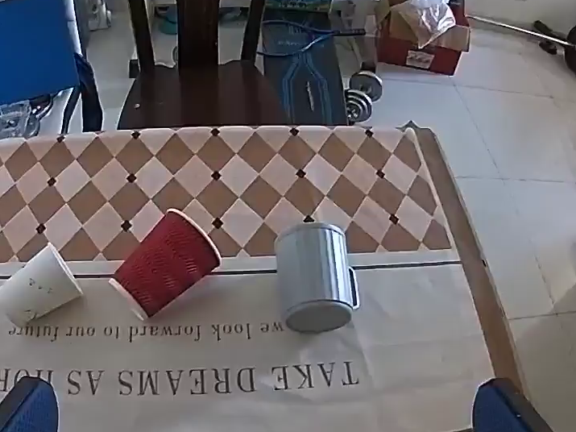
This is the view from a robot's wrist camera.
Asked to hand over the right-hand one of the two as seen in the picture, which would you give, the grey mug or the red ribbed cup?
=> The grey mug
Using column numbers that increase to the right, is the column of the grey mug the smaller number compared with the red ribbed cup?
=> No
